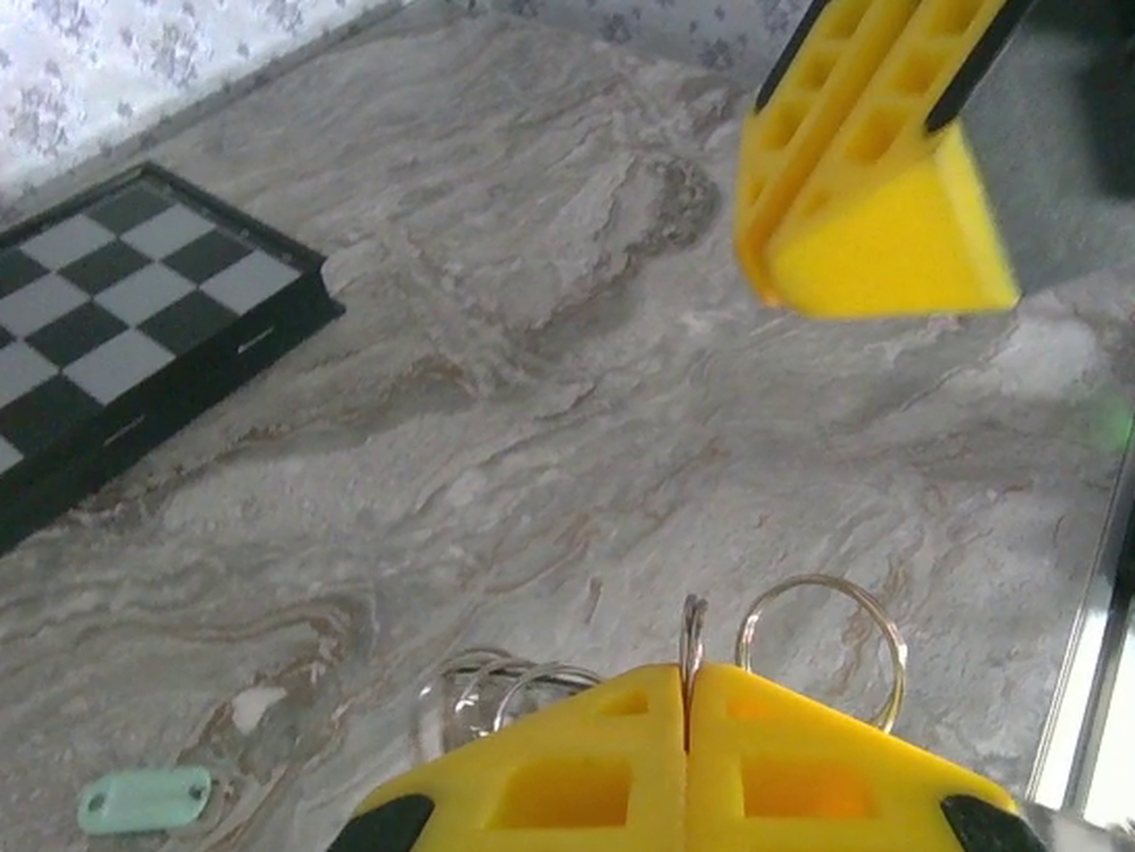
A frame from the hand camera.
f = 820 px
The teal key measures 0.9 inches across.
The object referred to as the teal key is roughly 1.9 inches long.
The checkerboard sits 17.9 inches from the camera.
